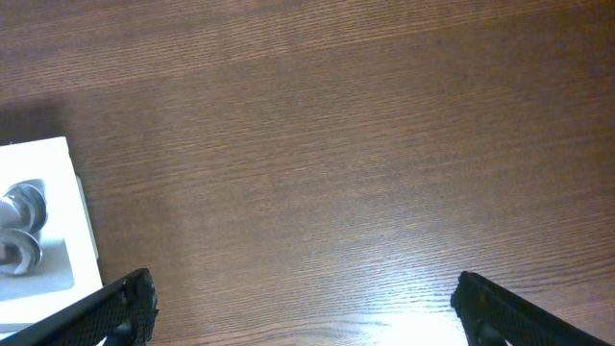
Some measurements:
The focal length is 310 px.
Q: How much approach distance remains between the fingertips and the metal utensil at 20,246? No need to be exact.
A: 13 centimetres.
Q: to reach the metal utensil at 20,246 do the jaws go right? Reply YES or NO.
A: NO.
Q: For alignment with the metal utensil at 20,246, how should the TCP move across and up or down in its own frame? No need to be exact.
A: Left: 23 centimetres; down: 9 centimetres.
